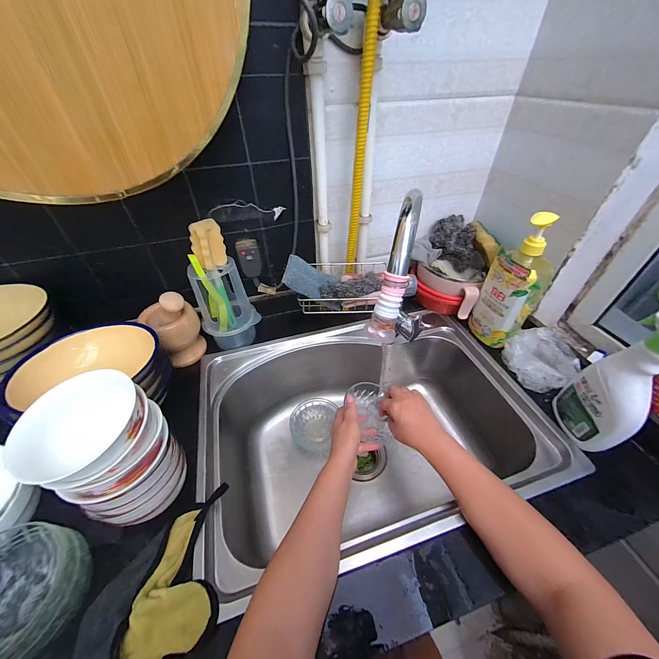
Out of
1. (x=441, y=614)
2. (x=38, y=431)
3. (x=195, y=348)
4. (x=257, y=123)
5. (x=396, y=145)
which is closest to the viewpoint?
(x=38, y=431)

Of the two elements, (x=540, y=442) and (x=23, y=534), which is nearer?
(x=23, y=534)

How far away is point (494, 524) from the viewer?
33.9cm

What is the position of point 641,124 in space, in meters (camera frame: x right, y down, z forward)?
(0.426, -0.280, 0.384)

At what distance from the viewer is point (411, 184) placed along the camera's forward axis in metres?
0.599

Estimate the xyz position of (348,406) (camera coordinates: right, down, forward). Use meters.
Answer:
(0.034, 0.135, 0.493)

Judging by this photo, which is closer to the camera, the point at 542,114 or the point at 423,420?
the point at 423,420

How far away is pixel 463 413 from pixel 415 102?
0.639 metres

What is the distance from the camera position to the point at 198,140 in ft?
1.205

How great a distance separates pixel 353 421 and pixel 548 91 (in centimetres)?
65.5

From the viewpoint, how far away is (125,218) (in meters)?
0.508

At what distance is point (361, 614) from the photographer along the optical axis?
0.324 meters

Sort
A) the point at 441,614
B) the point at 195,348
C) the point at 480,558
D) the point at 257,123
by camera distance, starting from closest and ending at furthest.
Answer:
the point at 441,614 < the point at 480,558 < the point at 257,123 < the point at 195,348

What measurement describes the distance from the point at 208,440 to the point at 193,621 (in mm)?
220

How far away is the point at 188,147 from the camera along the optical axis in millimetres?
367

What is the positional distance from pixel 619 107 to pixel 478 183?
0.848ft

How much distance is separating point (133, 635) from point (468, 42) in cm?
92.5

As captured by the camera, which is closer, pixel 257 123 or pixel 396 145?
pixel 257 123

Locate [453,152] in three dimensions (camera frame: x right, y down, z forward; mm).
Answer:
(256, -366, 578)

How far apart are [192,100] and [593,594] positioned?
688 mm

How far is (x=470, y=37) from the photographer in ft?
1.508

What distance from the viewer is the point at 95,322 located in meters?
0.520

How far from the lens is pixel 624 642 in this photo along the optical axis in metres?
0.246
